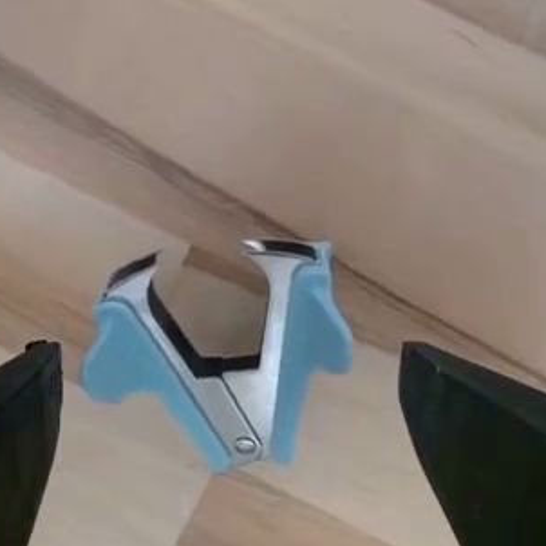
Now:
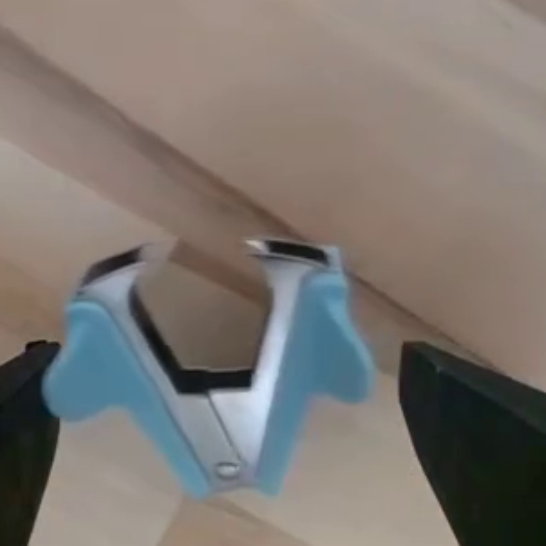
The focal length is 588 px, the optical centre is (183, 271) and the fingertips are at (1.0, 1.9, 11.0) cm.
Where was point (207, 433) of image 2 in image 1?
[224, 411]
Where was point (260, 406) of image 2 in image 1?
[268, 385]
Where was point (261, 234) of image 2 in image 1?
[260, 235]
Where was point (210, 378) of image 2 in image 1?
[224, 363]
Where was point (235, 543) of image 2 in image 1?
[258, 512]
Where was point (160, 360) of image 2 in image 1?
[179, 349]
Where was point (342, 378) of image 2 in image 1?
[332, 355]
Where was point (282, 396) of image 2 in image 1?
[286, 376]
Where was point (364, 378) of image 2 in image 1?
[348, 352]
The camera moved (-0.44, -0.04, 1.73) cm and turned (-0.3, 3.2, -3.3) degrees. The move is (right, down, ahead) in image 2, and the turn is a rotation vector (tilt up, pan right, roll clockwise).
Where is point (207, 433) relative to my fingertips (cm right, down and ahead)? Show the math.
In image 1: (224, 411)
Lens distortion: small
Corrected for the turn = (224, 411) rotated by (0.3, -3.2, 3.3) degrees = (183, 409)
Disparity in x = 183 - 207 = -24 px
Pixels from centre = 183 - 183 = 0 px
Depth = (focal length * move right - pixels from centre * move ahead) / disparity = (588 * (-0.44) - 0 * 1.73) / (-24) = (-258.72 - 0) / (-24) = -258.72 / (-24) = 10.8 cm
Right of the camera = (x - centre x) * depth / focal length = (207 - 183) * 10.8 / 588 = 0.4 cm
Down from the camera = (y - centre y) * depth / focal length = (433 - 271) * 10.8 / 588 = 3.0 cm
From the fingertips = (right, down, depth) - fingertips = (0.4, 3.0, 10.8) - (1.0, 1.9, 11.0) = (-0.6, 1.1, -0.2) cm
Would closing now pinch that exact spot? yes
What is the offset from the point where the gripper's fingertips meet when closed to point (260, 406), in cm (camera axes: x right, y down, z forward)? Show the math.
In image 1: (268, 385)
Lens distortion: small
Corrected for the turn = (268, 385) rotated by (0.3, -3.2, 3.3) degrees = (228, 385)
Disparity in x = 228 - 260 = -32 px
Pixels from centre = 228 - 183 = 45 px
Depth = (focal length * move right - pixels from centre * move ahead) / disparity = (588 * (-0.44) - 45 * 1.73) / (-32) = (-258.72 - 77.85) / (-32) = -336.57 / (-32) = 10.5 cm
Right of the camera = (x - centre x) * depth / focal length = (260 - 183) * 10.5 / 588 = 1.4 cm
Down from the camera = (y - centre y) * depth / focal length = (406 - 271) * 10.5 / 588 = 2.4 cm
From the fingertips = (right, down, depth) - fingertips = (1.4, 2.4, 10.5) - (1.0, 1.9, 11.0) = (0.4, 0.5, -0.5) cm
Would closing now pinch that exact spot? yes
